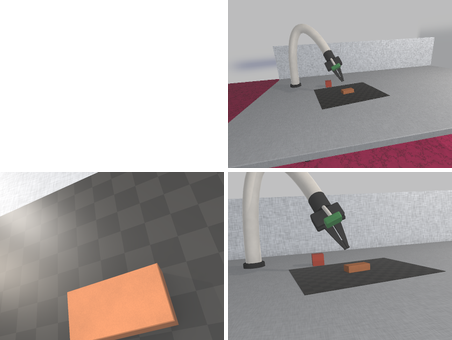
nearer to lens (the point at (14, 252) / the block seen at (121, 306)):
The block seen at (121, 306)
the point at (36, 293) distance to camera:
21.5 centimeters
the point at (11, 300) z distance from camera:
22.4 centimeters
